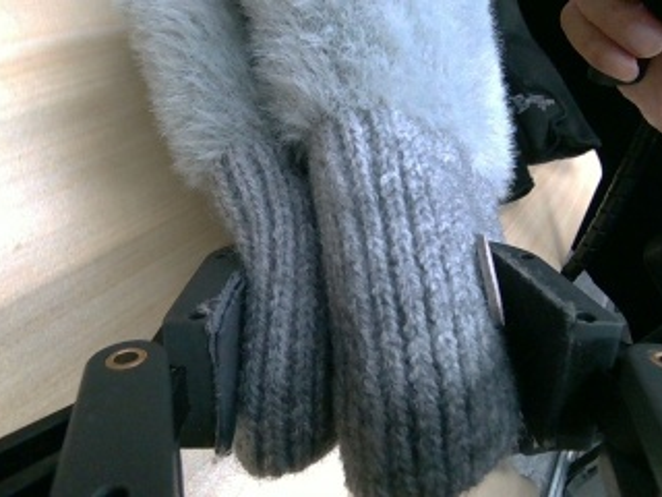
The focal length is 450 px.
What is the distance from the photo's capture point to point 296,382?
7.9cm

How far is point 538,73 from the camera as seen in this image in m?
0.35

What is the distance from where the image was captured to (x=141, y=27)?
3.72 inches

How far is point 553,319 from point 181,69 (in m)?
0.09

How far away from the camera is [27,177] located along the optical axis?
0.428ft

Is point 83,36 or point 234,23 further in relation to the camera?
point 83,36

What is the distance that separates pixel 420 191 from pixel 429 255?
11mm

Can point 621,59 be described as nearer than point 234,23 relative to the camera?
No

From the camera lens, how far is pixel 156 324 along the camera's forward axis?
0.14 meters

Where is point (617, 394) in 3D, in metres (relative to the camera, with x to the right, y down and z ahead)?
(0.043, 0.022, 0.067)

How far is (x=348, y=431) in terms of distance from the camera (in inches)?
2.97

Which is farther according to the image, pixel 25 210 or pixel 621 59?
pixel 621 59

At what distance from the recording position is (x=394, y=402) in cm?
7.1

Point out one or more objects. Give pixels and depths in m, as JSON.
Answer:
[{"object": "knit cuffs", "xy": [356, 342], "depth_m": 0.074}]

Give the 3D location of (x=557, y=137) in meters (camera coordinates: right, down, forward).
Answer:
(0.161, -0.079, 0.318)

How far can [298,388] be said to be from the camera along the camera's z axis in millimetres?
79

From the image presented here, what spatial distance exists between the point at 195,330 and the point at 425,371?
0.121ft
